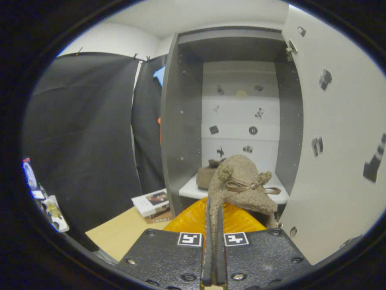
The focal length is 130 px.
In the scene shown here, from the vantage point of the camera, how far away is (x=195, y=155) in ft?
1.747

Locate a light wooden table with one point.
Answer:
[123, 234]

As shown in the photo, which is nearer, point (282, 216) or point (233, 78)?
point (282, 216)

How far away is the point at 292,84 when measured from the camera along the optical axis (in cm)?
28.2

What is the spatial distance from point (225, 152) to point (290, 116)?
1.101ft

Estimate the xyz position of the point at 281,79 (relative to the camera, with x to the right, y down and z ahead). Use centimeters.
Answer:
(34.8, -31.8, 37.0)

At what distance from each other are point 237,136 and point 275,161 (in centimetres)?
22.4

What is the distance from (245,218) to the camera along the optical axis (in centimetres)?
9.2

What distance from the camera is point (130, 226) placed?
0.510 m

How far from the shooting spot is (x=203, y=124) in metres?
0.593

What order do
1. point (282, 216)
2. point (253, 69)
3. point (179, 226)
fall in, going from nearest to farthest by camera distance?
point (179, 226), point (282, 216), point (253, 69)

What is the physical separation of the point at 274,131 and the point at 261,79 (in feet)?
0.940

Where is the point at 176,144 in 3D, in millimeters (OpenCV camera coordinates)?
(-51, -2, 393)

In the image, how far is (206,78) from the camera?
1.812 feet

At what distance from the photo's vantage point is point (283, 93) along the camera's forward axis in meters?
0.374

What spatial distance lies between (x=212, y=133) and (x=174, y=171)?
290mm

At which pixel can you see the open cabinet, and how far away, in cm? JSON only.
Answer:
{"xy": [231, 112], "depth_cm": 53.8}

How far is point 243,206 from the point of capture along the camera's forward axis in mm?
118

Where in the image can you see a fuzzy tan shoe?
(241, 183)

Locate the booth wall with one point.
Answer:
(83, 140)

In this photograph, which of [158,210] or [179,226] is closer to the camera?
[179,226]
